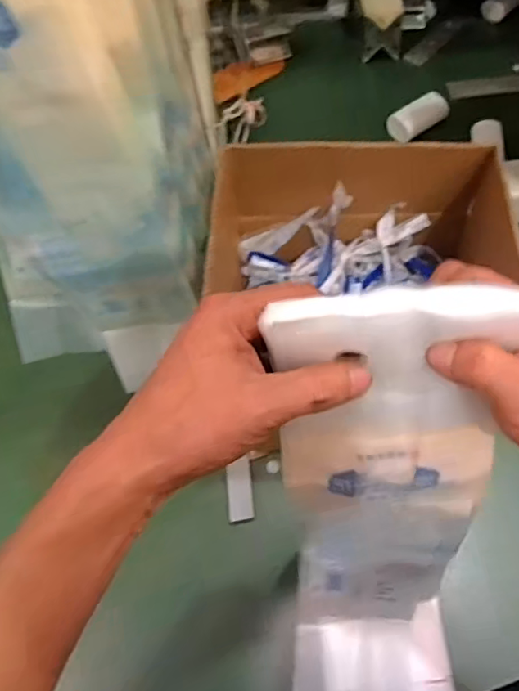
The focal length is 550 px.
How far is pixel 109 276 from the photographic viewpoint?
0.570 metres

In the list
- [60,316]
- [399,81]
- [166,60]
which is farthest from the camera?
[399,81]

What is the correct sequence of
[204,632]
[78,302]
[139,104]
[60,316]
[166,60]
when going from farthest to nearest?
1. [204,632]
2. [60,316]
3. [78,302]
4. [166,60]
5. [139,104]

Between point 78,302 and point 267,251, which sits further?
point 267,251

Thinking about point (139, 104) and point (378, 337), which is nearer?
point (378, 337)

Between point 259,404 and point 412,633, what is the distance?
47.9 centimetres

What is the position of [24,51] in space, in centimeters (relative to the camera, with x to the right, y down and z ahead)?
(-14.7, -18.9, 37.7)

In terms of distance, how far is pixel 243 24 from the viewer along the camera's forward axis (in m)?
1.333

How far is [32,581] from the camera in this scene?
0.265m

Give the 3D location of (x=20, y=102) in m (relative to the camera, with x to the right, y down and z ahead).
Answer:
(-0.159, -0.166, 0.403)

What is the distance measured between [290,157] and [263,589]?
1.969ft

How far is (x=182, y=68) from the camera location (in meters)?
0.613

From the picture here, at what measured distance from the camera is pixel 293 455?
332mm

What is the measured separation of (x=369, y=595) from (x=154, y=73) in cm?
56.6

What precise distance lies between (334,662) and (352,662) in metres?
0.020

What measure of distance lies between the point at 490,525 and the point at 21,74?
0.786m

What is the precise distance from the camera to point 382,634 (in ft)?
1.963

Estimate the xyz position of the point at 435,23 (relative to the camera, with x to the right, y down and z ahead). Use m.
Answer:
(0.469, -0.850, 1.389)

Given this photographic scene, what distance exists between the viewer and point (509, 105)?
3.926 feet

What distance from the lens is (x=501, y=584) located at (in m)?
0.771

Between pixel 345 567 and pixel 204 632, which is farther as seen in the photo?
pixel 204 632

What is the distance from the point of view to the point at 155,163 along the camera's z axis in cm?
49.1

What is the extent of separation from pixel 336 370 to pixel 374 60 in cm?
130.5
